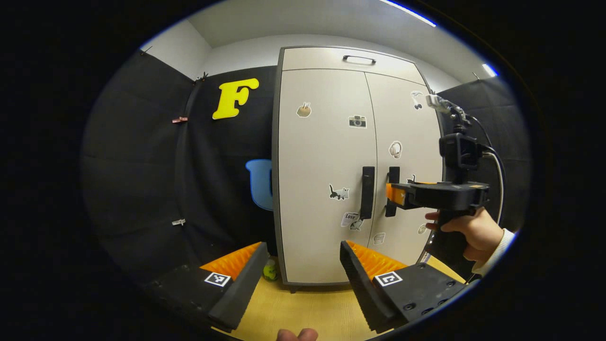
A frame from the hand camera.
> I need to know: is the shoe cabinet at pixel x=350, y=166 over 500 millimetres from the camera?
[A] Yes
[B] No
[B] No
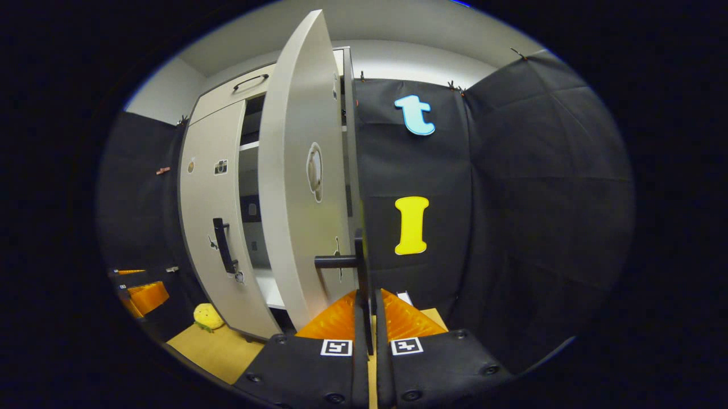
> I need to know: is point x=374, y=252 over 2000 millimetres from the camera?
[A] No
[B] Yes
[A] No
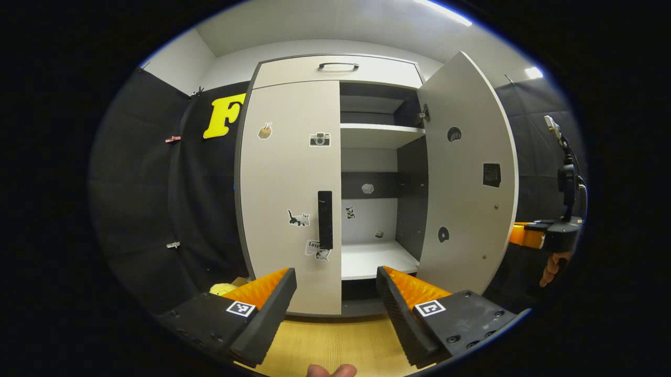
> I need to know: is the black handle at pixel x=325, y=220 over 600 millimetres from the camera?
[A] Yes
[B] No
[B] No
